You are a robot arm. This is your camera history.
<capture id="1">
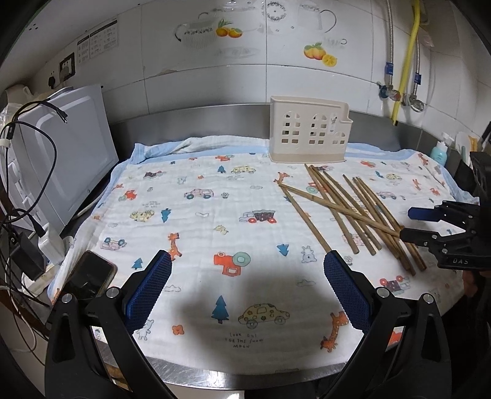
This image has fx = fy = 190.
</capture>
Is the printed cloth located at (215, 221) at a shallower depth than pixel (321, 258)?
no
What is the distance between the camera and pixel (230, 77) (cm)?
40.7
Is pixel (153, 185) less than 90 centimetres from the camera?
yes
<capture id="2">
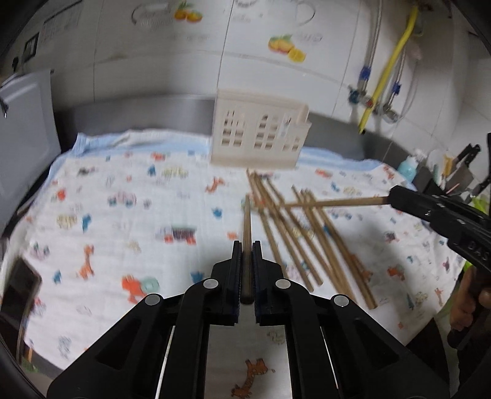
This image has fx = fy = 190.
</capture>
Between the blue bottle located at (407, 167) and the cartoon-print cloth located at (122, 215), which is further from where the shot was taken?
blue bottle
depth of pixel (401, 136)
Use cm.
50.1
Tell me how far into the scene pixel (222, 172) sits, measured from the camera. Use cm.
34.8
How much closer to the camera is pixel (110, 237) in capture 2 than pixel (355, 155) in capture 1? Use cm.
25.9
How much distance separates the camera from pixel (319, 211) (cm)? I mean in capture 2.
30.6
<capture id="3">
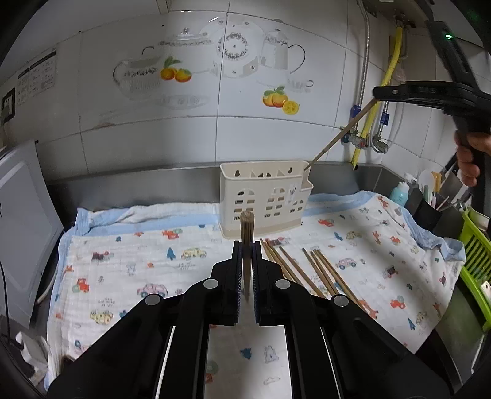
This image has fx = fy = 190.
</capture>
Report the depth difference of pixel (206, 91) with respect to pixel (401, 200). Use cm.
-14.4
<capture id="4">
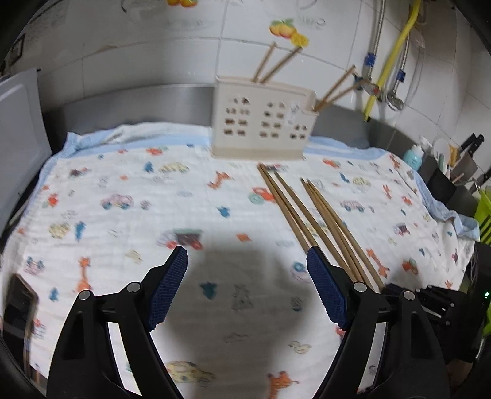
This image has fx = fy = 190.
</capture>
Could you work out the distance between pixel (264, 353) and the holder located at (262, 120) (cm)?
31.7
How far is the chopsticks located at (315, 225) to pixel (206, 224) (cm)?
14.4
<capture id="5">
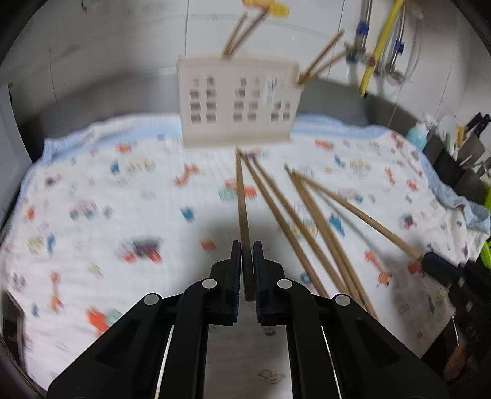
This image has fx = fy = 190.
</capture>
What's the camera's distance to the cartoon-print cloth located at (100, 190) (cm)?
20.6
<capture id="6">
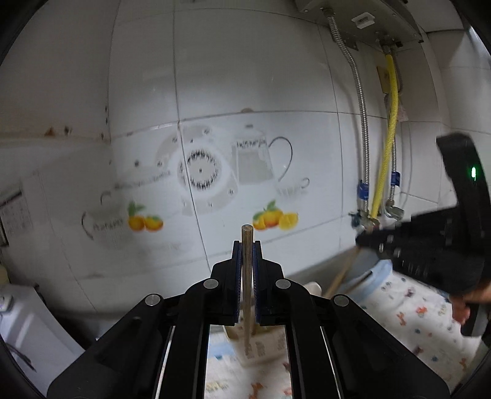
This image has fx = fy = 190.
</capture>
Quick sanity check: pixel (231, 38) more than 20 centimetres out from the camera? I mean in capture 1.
yes
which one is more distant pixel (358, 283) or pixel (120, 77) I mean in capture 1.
pixel (120, 77)
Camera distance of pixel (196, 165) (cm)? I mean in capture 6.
29.8
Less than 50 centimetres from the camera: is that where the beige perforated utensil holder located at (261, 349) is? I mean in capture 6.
yes
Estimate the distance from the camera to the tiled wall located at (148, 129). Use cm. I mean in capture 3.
34.2
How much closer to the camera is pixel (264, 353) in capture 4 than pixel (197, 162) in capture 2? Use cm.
23.7
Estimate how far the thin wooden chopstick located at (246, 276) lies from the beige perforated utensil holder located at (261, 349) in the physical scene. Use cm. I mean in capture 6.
26.3
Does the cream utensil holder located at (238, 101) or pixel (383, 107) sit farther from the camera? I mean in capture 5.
pixel (383, 107)
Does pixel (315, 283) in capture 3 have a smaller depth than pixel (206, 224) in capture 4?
no
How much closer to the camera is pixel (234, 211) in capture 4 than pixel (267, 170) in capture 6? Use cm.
9.2
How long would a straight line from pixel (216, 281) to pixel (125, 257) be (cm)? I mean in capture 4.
10.4
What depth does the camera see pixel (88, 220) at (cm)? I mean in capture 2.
20.2
